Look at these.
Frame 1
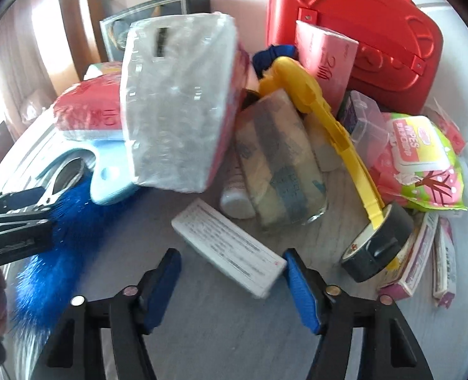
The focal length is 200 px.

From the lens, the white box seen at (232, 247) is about 4.1 inches away.
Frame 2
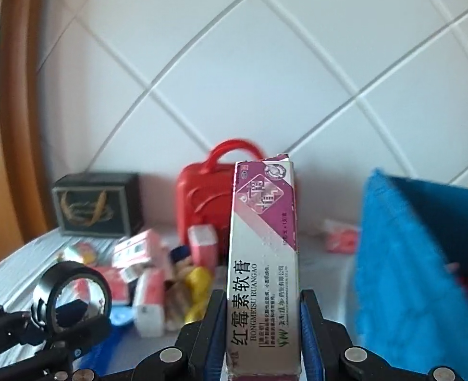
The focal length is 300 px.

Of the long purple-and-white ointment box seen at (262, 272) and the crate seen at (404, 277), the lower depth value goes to the long purple-and-white ointment box.
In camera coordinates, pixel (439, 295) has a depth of 7.4 inches.
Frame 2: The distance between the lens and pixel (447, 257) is 20.1 inches.
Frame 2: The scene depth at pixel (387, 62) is 27.1 inches.
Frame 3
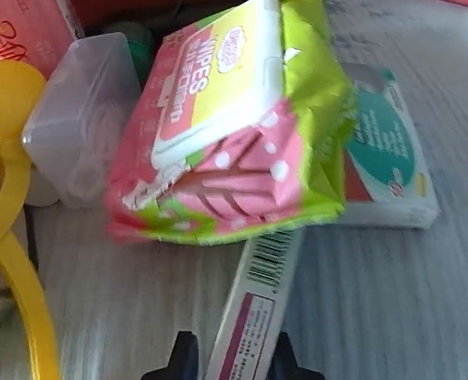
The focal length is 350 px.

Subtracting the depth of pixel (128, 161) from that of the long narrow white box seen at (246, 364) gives -1.8 inches.
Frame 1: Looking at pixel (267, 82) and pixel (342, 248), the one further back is pixel (267, 82).
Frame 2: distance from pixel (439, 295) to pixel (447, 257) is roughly 17.2 inches
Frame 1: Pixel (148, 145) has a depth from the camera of 3.4 inches.
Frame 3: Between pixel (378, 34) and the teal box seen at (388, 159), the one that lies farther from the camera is pixel (378, 34).
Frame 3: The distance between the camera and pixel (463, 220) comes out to 5.6 inches.
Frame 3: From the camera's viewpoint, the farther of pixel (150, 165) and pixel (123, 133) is pixel (123, 133).
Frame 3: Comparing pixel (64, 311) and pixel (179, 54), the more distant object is pixel (179, 54).
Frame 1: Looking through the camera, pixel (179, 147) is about 3.4 inches away.
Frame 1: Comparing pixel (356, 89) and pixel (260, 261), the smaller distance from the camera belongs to pixel (260, 261).
